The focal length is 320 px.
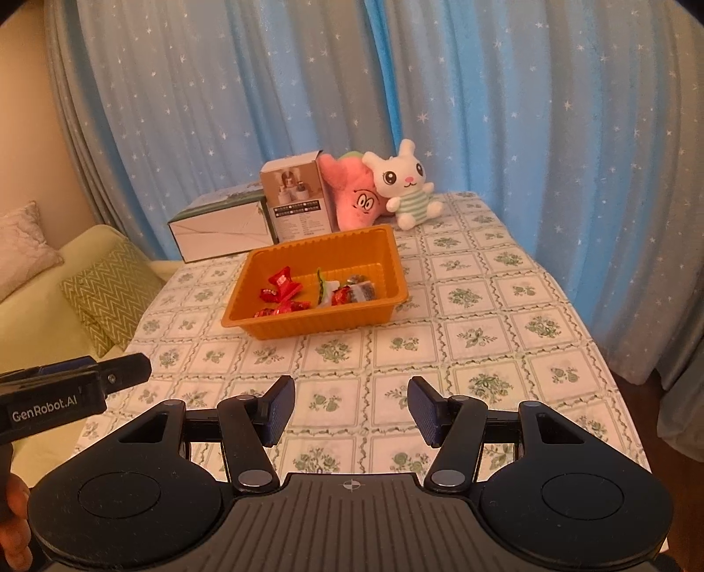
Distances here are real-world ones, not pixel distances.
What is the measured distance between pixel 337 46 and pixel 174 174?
84.1cm

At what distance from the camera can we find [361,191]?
27.38 inches

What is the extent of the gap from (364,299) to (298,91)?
2.304 ft

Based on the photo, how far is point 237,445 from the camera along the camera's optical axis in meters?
0.068

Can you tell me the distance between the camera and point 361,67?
663 millimetres

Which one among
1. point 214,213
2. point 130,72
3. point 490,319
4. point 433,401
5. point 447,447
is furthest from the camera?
point 130,72

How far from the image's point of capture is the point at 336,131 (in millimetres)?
855

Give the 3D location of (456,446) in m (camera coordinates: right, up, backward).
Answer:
(0.024, -0.033, -0.068)

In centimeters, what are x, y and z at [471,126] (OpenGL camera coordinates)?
(32.0, 47.2, -74.2)

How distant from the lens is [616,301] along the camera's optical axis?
922mm

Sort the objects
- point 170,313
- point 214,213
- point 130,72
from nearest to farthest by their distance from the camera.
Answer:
point 170,313
point 214,213
point 130,72

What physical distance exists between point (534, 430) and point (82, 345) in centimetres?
158.3

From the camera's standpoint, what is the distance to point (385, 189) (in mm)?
660

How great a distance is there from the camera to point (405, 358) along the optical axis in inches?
16.61

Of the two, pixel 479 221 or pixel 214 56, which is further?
pixel 214 56

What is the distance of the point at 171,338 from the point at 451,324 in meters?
0.492

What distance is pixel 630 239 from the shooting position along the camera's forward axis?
765 millimetres

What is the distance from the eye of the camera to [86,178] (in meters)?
1.175

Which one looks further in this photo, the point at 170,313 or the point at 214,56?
the point at 214,56

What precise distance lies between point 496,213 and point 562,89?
0.428 metres

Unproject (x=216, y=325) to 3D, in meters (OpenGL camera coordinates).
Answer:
(-0.244, -0.038, -0.561)

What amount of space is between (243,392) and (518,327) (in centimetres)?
39.3

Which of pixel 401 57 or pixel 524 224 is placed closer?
pixel 401 57
